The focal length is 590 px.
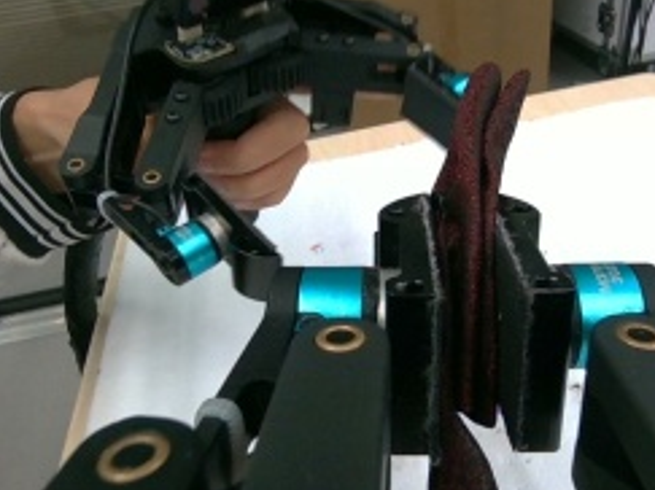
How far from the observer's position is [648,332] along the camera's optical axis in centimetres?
6.8

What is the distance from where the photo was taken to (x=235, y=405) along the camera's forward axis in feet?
0.24

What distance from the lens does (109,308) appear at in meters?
0.42

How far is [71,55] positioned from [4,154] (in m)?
1.81

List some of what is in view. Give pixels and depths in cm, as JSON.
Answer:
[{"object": "fabric", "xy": [470, 211], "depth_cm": 9.9}]

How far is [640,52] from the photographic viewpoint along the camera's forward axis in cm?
117.2

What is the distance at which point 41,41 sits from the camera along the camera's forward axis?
6.076 feet

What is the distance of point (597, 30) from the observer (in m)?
2.12

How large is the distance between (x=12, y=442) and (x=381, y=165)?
3.842 feet

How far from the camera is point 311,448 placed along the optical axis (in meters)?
0.06

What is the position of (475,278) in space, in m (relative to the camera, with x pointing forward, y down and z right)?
(0.095, 0.006, 0.025)

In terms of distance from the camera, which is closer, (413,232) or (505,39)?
(413,232)

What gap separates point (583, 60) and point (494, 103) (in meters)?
2.44

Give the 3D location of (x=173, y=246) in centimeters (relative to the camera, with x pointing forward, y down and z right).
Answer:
(17.1, 0.0, -4.3)

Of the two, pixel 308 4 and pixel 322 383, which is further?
pixel 308 4

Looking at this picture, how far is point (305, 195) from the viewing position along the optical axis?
504 mm

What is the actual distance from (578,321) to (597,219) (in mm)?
369

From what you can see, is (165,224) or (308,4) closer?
(165,224)
